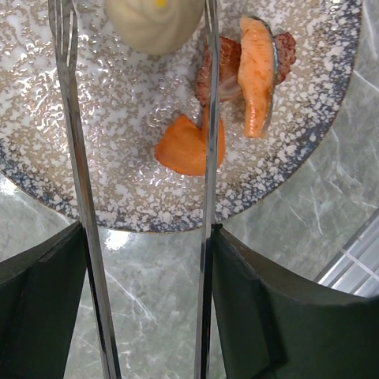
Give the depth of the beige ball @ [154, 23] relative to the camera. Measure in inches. 6.7
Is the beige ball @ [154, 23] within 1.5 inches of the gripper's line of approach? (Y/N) N
